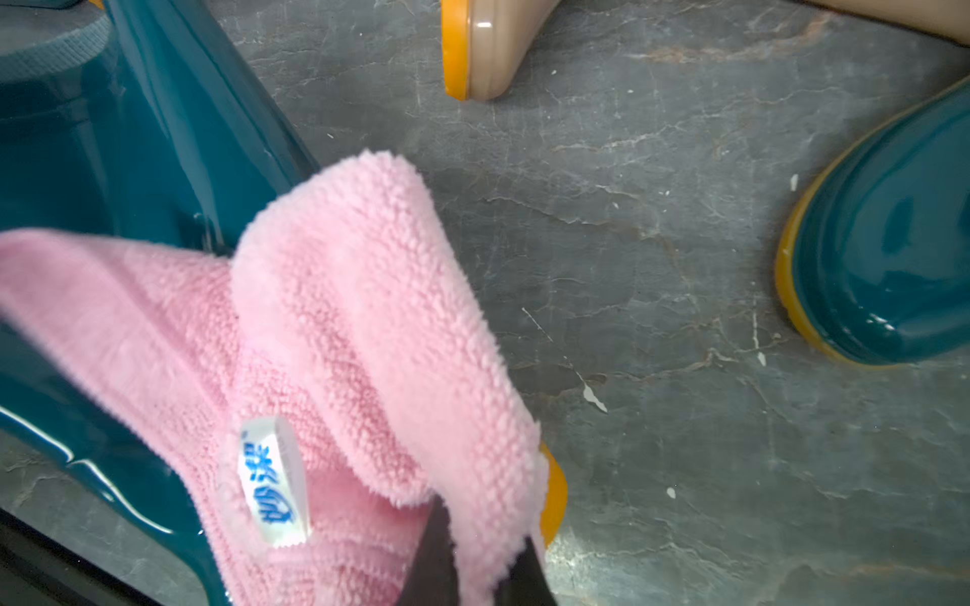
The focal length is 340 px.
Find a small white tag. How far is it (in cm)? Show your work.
Location: (271, 463)
Edge pixels: (260, 417), (286, 546)
Span in pixels = sqrt((286 - 260)^2 + (546 - 417)^2) = 132 px
Actual span ≈ 3.0 cm
Distance = focal length * actual span / span in pixels = 340 * 3.0 / 132 = 7.7 cm
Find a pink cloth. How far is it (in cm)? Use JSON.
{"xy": [331, 331], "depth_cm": 7.6}
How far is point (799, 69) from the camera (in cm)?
18.6
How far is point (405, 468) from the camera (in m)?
0.08
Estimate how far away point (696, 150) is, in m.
0.19
